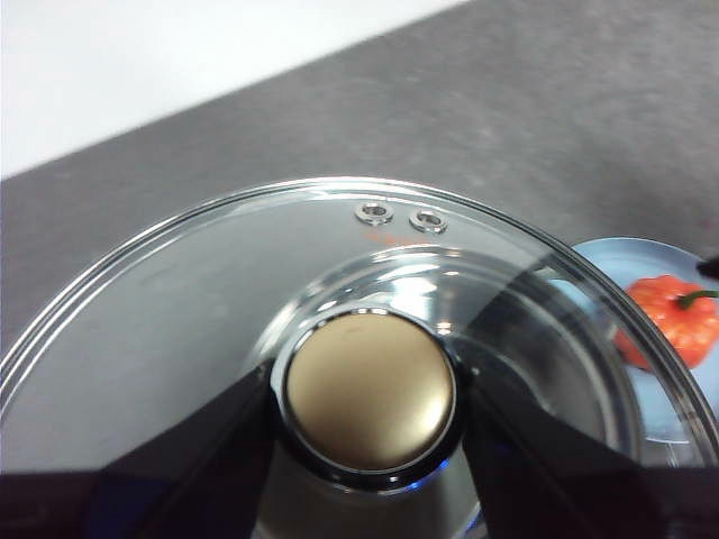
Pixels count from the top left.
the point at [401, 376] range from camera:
0.11 m
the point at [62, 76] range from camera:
0.60 m
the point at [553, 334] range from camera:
0.17 m
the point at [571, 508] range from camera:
0.07 m
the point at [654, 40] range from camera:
0.74 m
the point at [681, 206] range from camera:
0.56 m
